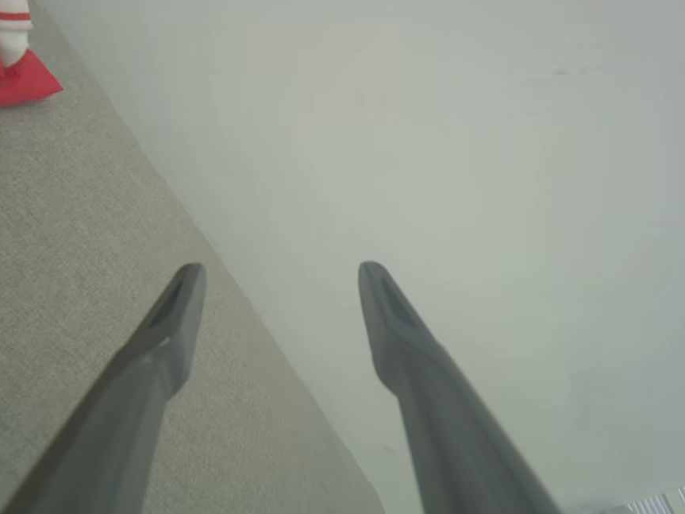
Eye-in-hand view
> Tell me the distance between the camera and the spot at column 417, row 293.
About 72.5 cm.
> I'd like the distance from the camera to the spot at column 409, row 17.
About 52.1 cm.
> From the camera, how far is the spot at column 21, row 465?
About 15.4 cm.
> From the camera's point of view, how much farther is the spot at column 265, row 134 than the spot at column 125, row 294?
About 30.4 cm.
